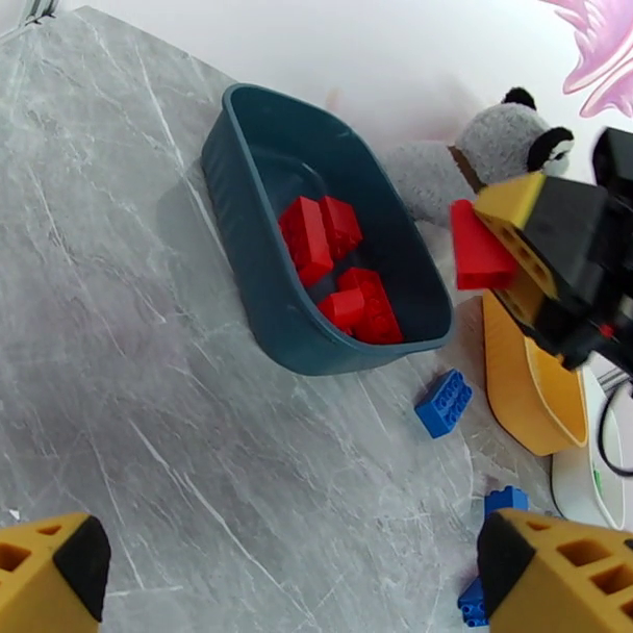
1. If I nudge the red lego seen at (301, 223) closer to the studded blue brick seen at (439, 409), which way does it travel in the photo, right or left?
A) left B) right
B
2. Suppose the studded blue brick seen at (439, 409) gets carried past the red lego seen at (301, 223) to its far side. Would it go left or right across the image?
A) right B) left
B
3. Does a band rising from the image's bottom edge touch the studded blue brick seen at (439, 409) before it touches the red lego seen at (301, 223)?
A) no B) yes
B
